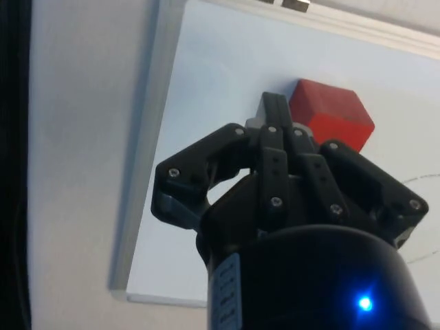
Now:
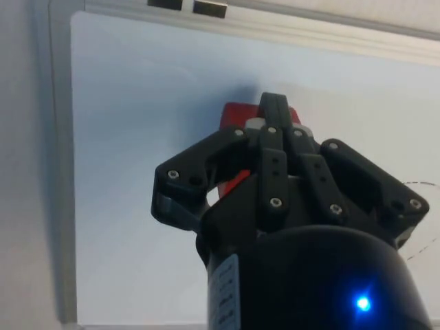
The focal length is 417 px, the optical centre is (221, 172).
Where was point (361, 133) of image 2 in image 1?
[406, 124]
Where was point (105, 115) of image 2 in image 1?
[193, 90]
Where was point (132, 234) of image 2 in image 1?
hidden
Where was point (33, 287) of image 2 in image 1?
[94, 251]
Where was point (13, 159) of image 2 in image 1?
[108, 125]
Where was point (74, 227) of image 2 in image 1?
[145, 193]
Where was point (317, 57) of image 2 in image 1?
[377, 52]
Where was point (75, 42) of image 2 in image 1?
[183, 25]
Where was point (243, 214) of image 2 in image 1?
moved
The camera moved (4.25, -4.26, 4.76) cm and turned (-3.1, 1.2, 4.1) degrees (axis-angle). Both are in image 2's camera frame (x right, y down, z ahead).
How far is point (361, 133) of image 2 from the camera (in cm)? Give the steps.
Same point in image 1: (406, 124)
Lens distortion: small
With the camera's turn undone = (406, 124) rotated by (3.1, -1.2, -4.1) degrees = (392, 89)
Disparity in y = 89 - 133 = -44 px
Pixels from centre = 89 - 172 = -83 px
Depth = (focal length * move down - pixels from centre * move ahead) / disparity = (417 * (-4.26) - (-83) * 4.76) / (-44) = (-1776.42 - (-395.08)) / (-44) = -1381.34 / (-44) = 31.4 cm
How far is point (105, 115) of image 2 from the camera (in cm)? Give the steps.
Same point in image 1: (193, 90)
Lens distortion: small
With the camera's turn undone = (193, 90) rotated by (3.1, -1.2, -4.1) degrees = (177, 69)
Disparity in x = 177 - 105 = 72 px
Pixels from centre = 177 - 221 = -44 px
Depth = (focal length * move right - pixels from centre * move ahead) / disparity = (417 * 4.25 - (-44) * 4.76) / 72 = (1772.25 - (-209.44)) / 72 = 1981.69 / 72 = 27.5 cm
